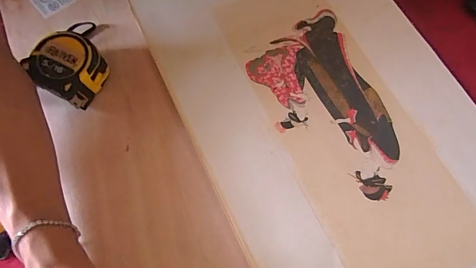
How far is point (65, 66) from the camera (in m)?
0.333
